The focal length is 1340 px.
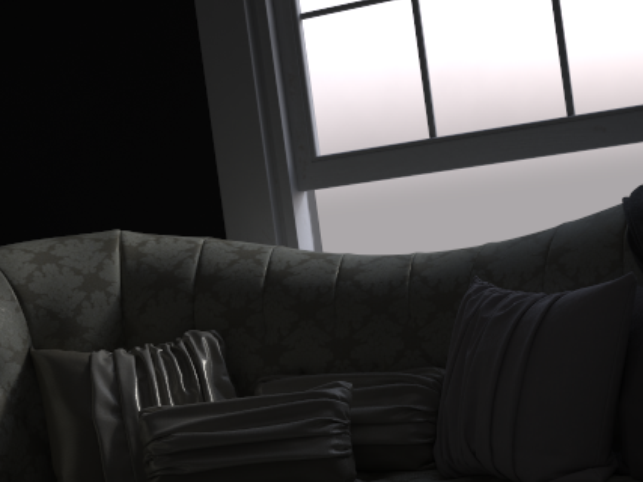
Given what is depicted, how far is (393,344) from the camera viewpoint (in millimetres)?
3465

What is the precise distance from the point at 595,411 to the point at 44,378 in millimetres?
1455

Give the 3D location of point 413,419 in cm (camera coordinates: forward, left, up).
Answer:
(325, -22, -43)

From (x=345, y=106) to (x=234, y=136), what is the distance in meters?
0.37

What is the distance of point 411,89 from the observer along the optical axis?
13.5 feet

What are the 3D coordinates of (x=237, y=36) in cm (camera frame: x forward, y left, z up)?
(424, 27, 65)

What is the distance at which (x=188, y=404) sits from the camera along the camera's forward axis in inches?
129

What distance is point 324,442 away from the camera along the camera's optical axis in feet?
10.3

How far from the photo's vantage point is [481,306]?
3162 mm

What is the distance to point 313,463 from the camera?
10.2 feet

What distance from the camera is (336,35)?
13.8ft

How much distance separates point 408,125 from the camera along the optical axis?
4128mm

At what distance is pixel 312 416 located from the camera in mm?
3188

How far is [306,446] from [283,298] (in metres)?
0.61

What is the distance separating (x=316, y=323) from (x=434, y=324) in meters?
0.33

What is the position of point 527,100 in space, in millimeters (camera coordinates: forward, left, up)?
(3967, -608, 416)

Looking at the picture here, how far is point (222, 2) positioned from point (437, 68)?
2.40 feet
